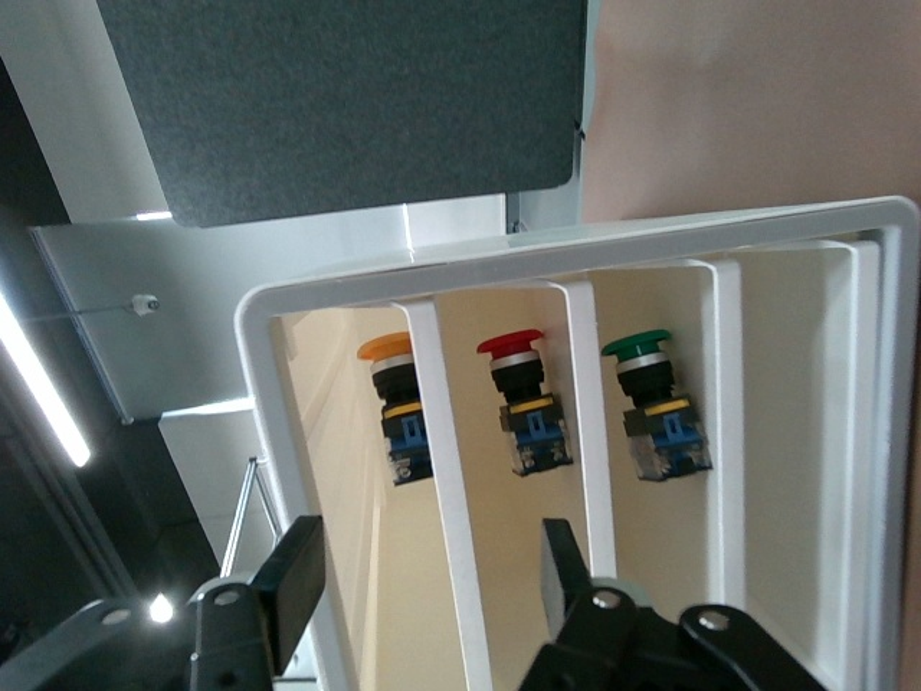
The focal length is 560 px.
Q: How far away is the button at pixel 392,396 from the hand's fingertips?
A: 136 millimetres.
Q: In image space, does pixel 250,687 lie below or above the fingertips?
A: Below.
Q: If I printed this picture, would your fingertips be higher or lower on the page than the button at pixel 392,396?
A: Lower.
